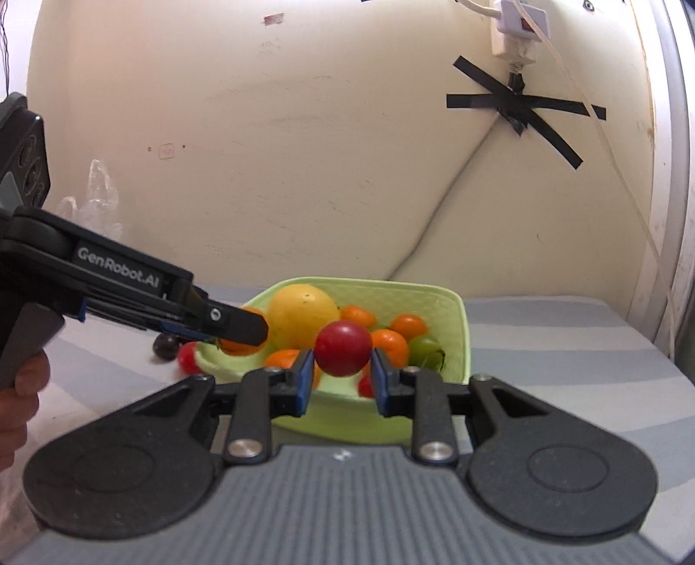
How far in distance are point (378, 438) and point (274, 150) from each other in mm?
363

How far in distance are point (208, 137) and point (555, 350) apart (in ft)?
1.660

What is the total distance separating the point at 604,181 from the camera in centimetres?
31.1

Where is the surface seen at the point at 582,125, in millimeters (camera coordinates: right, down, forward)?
(310, -199, 294)

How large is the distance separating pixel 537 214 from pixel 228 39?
0.487 m

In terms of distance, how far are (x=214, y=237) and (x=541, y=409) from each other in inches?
18.59

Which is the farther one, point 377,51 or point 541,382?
point 377,51

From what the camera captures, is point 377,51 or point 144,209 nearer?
point 377,51

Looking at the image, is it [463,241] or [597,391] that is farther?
[463,241]

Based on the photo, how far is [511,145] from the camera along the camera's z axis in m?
0.330

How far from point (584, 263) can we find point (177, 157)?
2.032 ft

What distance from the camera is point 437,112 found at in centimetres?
33.6

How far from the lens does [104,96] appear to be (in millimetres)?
396

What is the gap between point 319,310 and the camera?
237mm

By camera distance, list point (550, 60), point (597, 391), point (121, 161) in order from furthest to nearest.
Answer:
point (121, 161)
point (550, 60)
point (597, 391)

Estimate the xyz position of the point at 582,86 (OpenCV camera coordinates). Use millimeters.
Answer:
(312, -252, 272)

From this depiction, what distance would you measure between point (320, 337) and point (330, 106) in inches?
12.79

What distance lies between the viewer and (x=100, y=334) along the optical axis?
30.0 centimetres

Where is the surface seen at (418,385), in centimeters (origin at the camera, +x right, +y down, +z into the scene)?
(2.1, 3.0, 8.7)

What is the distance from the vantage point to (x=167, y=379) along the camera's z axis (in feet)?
0.780

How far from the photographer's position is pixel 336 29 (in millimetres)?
315

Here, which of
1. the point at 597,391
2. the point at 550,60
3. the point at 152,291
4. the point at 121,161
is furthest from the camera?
the point at 121,161

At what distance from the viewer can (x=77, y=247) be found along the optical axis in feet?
0.266
